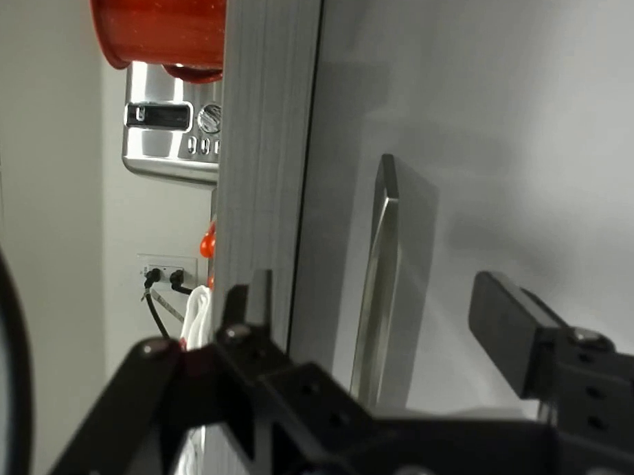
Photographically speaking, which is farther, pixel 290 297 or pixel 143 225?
pixel 143 225

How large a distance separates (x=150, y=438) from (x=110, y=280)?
87.4 centimetres

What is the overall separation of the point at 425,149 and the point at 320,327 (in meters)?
0.105

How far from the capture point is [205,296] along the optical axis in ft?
1.468

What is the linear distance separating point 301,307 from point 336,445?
0.181 meters

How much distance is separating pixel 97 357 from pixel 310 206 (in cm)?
83.7

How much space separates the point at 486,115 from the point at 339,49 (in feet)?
0.251

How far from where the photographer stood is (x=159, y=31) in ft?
0.876

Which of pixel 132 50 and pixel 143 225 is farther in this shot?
pixel 143 225

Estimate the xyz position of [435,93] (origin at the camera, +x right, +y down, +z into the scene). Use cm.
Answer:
(5.5, -6.8, 24.2)

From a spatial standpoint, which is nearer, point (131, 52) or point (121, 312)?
point (131, 52)

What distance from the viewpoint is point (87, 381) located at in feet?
3.101

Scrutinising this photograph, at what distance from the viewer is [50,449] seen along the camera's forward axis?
0.986 m

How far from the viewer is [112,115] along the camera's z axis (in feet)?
2.651

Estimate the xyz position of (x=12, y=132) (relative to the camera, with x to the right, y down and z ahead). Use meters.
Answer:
(-0.508, -0.175, 0.805)

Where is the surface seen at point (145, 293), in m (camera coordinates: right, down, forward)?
(-0.304, 0.099, 0.869)

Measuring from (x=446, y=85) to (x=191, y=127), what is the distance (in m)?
0.387

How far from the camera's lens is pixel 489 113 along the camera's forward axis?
0.803 feet

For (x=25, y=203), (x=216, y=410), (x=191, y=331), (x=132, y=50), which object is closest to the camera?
(x=216, y=410)

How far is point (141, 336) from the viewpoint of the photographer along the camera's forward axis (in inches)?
36.37

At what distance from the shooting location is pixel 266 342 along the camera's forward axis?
0.389ft

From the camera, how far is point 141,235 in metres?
0.869

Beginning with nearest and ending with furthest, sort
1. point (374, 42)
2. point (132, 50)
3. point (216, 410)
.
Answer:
point (216, 410), point (374, 42), point (132, 50)
